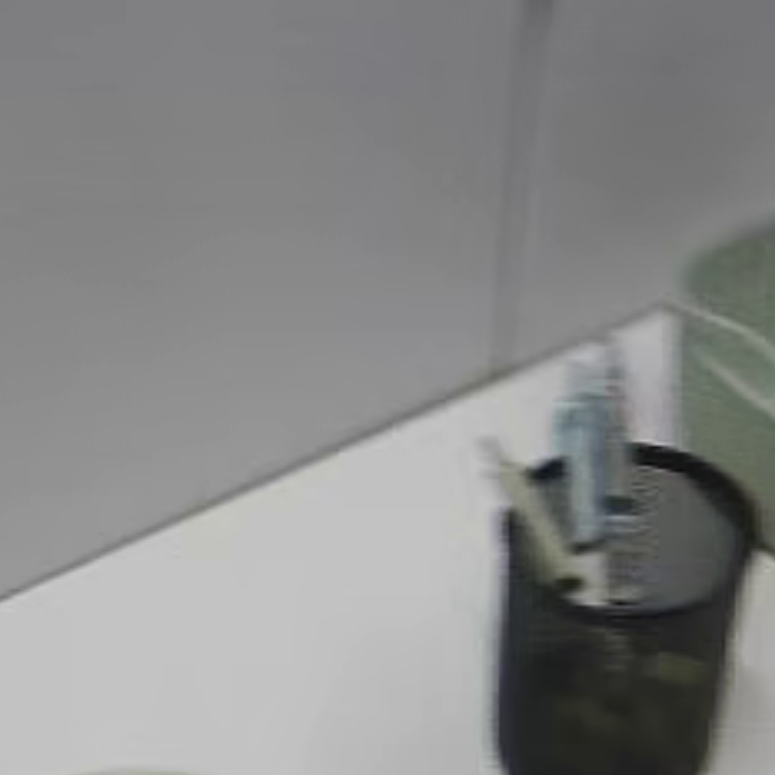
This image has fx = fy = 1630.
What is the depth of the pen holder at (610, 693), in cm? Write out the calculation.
Actual size ≈ 7.0 cm
Opposite edges: (502, 630), (731, 639)
Apparent size = sqrt((731 - 502)^2 + (639 - 630)^2) = 229 px
Distance = focal length * actual size / apparent size = 1630 * 7.0 / 229 = 49.8 cm
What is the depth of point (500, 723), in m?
0.553
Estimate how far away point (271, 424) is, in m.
0.671
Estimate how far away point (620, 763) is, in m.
0.525
